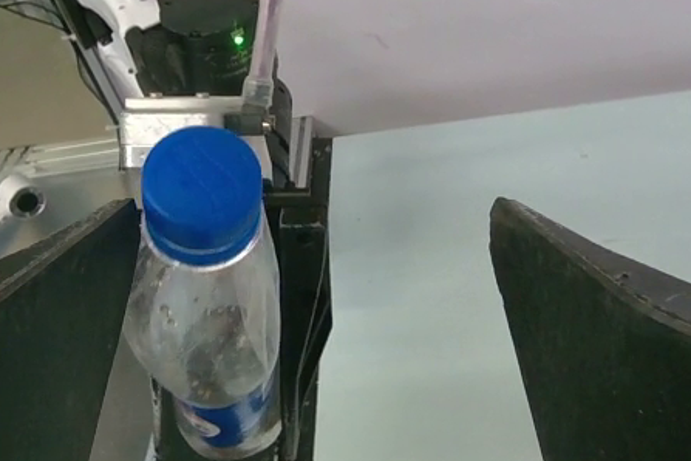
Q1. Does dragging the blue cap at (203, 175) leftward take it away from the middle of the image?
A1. yes

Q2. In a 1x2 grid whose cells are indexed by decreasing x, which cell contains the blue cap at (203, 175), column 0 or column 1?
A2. column 1

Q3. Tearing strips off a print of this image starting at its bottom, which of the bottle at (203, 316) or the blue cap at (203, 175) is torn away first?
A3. the bottle

